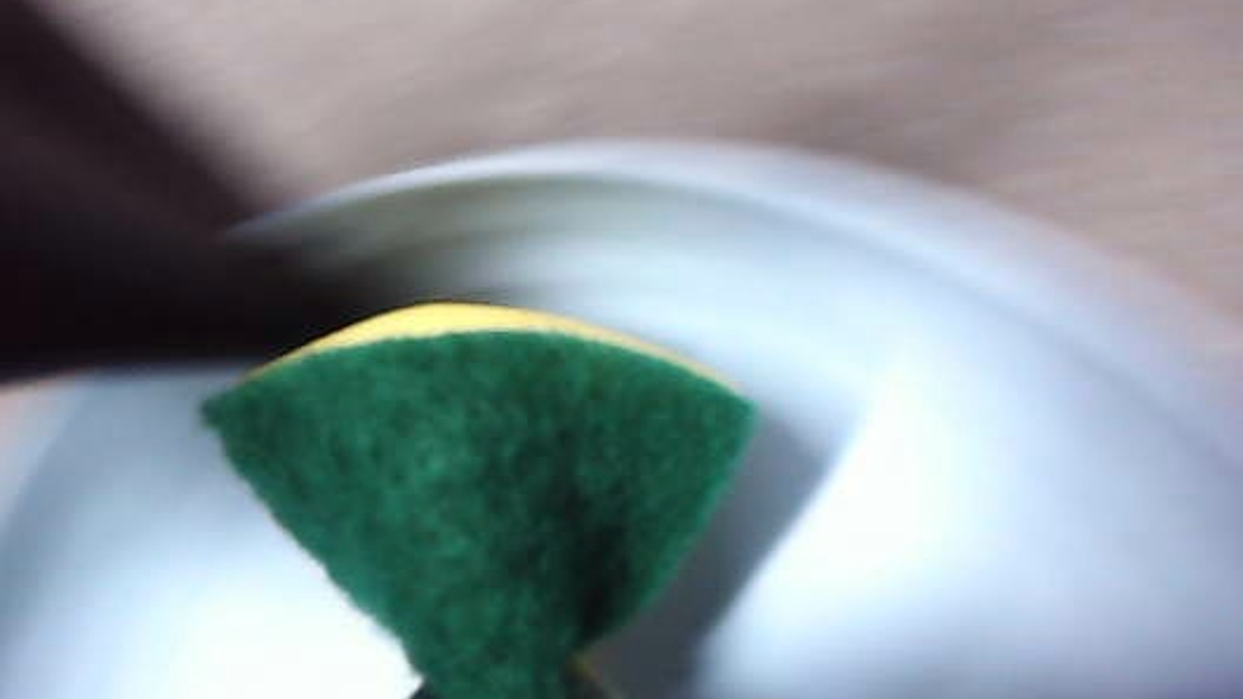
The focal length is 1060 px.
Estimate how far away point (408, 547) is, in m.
0.119
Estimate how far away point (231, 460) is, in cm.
14.3
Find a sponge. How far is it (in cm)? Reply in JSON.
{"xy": [502, 474], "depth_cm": 11.9}
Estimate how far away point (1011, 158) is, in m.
0.288
